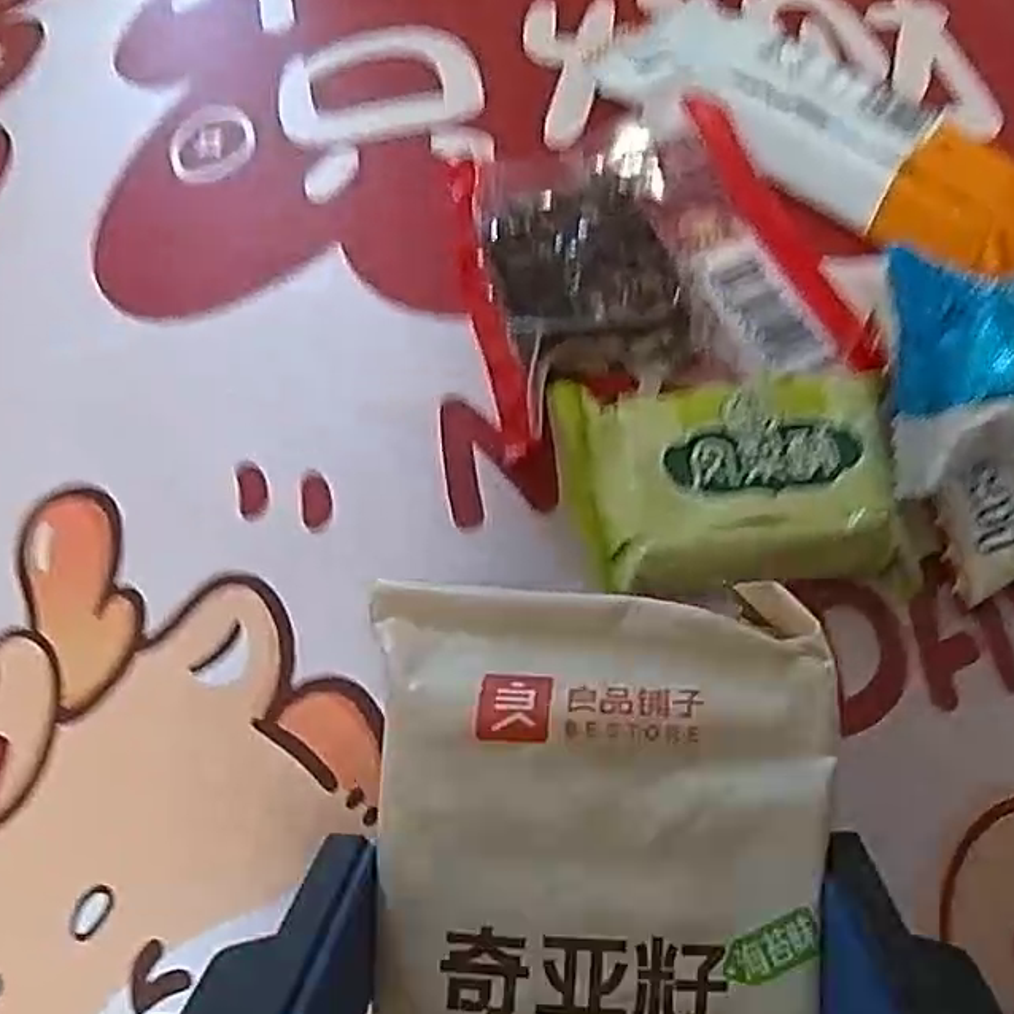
### If I tell someone to run a cable straight from the camera to one object, which needs less cable, the beige cracker pack or the green packet at column 711, row 487?
The beige cracker pack

### For someone facing the lens head-on, which arm, right or left, could reach the green packet at column 711, row 487 without crossing their body?
Left

